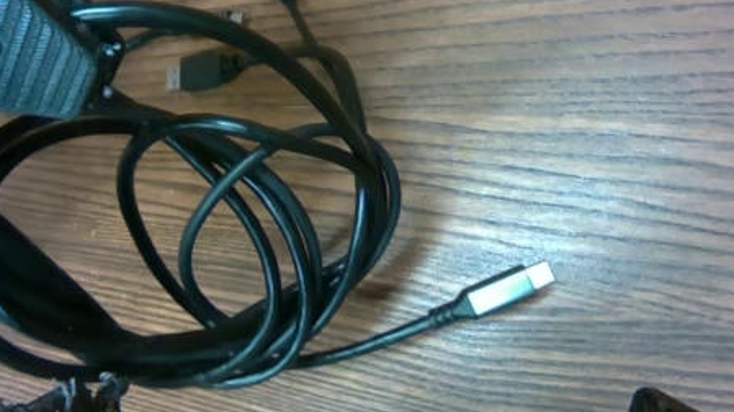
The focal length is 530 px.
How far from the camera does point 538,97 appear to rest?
0.685 ft

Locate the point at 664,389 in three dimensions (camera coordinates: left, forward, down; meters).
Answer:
(-0.102, 0.178, 0.063)

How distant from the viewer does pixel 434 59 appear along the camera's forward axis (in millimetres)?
225

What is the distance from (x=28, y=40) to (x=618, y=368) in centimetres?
19.3

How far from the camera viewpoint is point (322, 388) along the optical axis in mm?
215

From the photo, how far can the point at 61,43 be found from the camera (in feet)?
0.303

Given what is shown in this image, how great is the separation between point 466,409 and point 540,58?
5.49 inches

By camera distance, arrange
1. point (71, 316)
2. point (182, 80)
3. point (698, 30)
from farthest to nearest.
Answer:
point (182, 80) → point (698, 30) → point (71, 316)

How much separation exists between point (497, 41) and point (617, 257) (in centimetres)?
9.7

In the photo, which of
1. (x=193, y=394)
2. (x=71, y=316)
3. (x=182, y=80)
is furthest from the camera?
(x=182, y=80)

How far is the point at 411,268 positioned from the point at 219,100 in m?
0.123

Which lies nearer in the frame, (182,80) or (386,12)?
(386,12)

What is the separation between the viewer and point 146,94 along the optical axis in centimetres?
27.0

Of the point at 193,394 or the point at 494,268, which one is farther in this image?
the point at 193,394

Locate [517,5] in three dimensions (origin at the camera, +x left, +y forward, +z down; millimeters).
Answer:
(-62, 218, -82)

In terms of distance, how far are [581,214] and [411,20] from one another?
0.358ft

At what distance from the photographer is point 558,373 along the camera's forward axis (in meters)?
0.189

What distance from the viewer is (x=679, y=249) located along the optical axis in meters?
0.184

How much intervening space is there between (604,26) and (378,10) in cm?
9.4

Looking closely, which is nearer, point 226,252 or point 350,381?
point 350,381

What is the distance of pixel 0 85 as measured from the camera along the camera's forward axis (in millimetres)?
94

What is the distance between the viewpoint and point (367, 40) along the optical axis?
0.775ft

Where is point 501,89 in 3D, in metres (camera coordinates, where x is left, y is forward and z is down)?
(-0.054, 0.214, -0.047)
